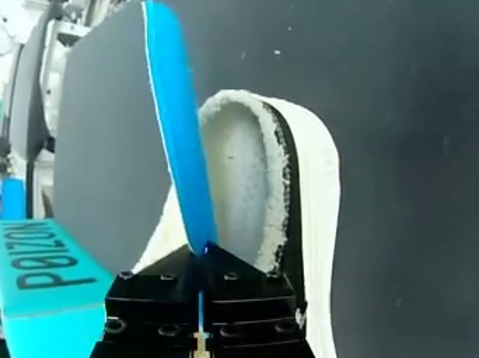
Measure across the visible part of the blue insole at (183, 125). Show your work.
True size ≈ 1.5 cm
Endpoints: (159, 130), (199, 123)
Size in the image = √((199 - 159)² + (130 - 123)²) = 41 px
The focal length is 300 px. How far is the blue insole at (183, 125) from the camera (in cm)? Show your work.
Distance = focal length × true size / size in the image = 300 × 1.5 / 41 = 11.0 cm
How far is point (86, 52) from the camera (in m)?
0.507
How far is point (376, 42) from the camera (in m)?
0.136
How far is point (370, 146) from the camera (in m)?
0.138
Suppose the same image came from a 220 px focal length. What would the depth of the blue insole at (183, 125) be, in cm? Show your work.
Distance = focal length × true size / size in the image = 220 × 1.5 / 41 = 8.0 cm
